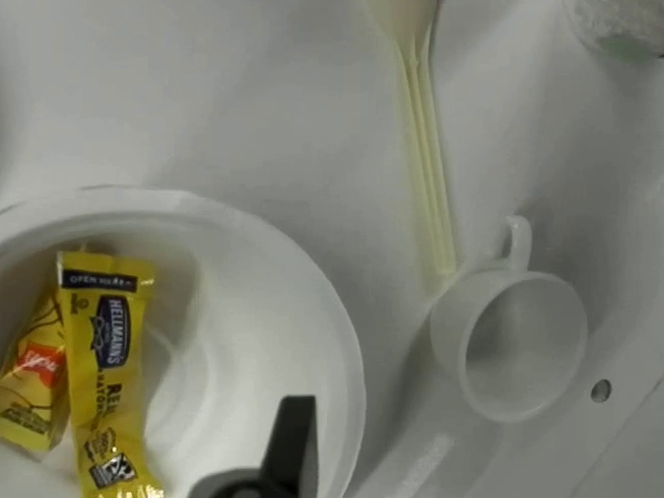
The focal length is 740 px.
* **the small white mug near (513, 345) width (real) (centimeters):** 6.1
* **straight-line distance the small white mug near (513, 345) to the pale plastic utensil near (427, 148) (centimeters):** 9.1
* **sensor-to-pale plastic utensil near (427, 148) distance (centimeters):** 30.0
